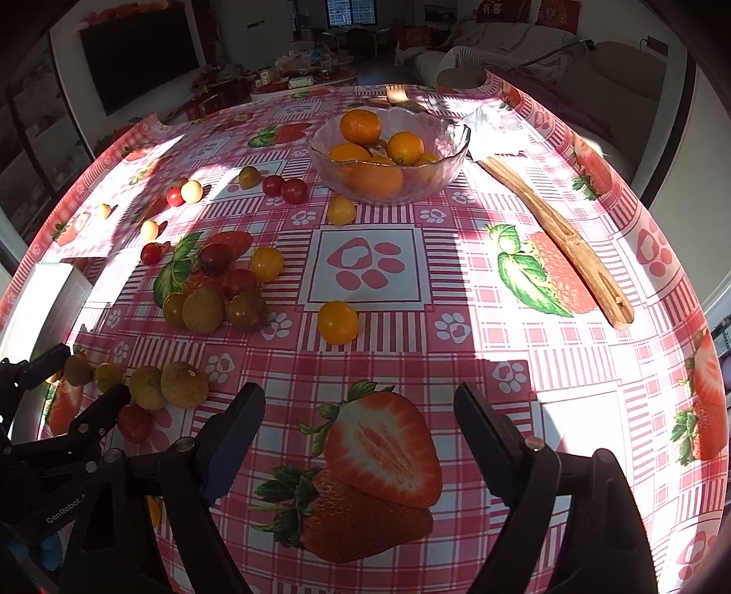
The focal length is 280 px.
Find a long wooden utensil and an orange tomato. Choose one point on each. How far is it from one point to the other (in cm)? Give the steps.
Long wooden utensil: at (558, 242), depth ≈ 16.7 cm
Orange tomato: at (338, 322), depth ≈ 13.4 cm
Offset in the image plane ≈ 16.9 cm
Depth offset = 16.7 − 13.4 = 3.3 cm
Total distance = √(offset in the image plane² + depth offset²) = √(16.9² + 3.3²) = 17.2 cm
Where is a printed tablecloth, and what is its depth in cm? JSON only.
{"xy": [503, 293], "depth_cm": 15.3}
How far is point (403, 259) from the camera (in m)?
0.172
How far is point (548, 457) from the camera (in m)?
0.059
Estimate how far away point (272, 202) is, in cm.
21.9
